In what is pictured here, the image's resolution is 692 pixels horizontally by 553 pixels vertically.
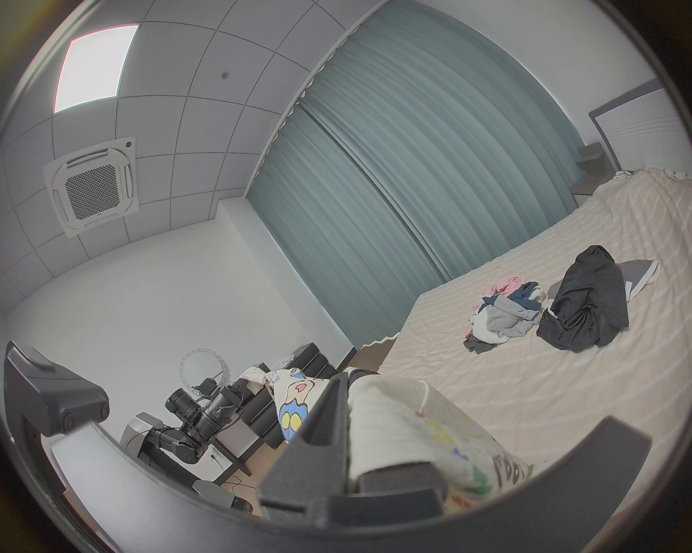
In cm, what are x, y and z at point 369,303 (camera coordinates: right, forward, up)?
(28.8, 220.2, -32.1)

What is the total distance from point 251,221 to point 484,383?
9.699 feet

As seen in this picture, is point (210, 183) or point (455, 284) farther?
point (210, 183)

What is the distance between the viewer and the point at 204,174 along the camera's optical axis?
1.72 m

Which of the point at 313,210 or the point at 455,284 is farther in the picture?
the point at 313,210

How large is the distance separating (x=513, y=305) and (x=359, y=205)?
5.165 ft

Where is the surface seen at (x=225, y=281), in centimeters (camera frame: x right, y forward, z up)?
(-160.0, 221.0, -6.6)

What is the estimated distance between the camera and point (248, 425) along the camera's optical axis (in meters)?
1.39

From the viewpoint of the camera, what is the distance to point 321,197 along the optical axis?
1.98m

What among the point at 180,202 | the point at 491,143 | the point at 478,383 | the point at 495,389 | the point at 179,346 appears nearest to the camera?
the point at 495,389

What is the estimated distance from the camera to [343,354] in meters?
2.45

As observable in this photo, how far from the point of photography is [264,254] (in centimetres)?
238.7

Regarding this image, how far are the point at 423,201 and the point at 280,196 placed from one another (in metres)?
1.77

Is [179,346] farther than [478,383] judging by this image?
Yes

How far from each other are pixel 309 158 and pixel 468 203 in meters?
1.67

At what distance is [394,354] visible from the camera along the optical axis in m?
1.06

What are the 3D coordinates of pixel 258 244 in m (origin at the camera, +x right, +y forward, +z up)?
(-1.192, 2.392, 0.433)

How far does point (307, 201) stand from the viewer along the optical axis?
2.09 m

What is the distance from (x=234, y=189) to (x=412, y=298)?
2.81 metres

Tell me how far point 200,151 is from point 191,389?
2.50 metres

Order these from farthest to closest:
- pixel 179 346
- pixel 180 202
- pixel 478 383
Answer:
pixel 180 202 > pixel 179 346 > pixel 478 383

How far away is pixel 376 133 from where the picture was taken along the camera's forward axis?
1.42m

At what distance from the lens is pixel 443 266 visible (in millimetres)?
1591
